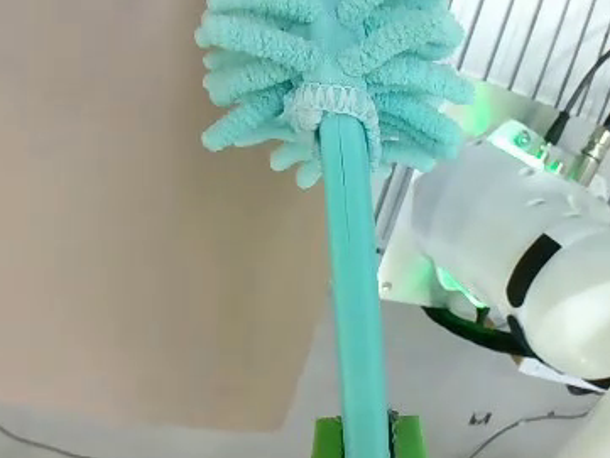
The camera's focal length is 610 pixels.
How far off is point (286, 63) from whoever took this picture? approx. 0.128 m
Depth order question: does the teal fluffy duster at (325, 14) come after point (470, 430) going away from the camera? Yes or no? no
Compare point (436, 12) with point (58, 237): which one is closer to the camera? point (436, 12)
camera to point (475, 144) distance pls approx. 0.557 m
